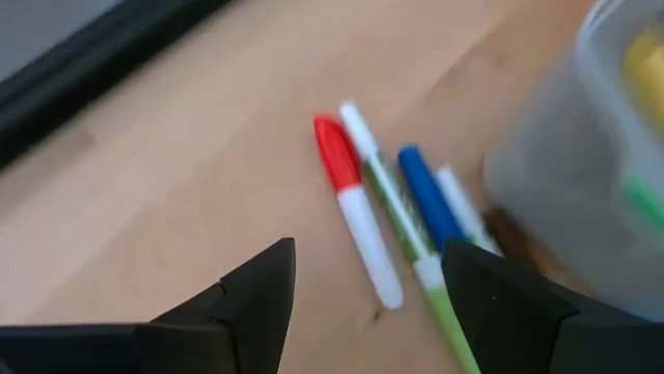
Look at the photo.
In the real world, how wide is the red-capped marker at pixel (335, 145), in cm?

Around 1.2 cm, I'd say.

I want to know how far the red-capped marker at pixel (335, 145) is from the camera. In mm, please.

Around 150 mm.

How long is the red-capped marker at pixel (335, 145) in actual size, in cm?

It's about 8.8 cm long.

